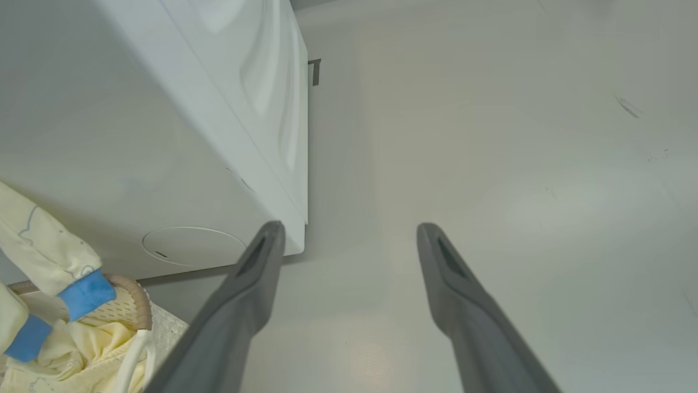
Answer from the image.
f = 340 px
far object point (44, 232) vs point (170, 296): Point (170, 296).
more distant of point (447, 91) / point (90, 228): Point (447, 91).
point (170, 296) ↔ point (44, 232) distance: 224 millimeters.
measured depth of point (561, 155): 458 millimeters.
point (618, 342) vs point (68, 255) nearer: Point (68, 255).
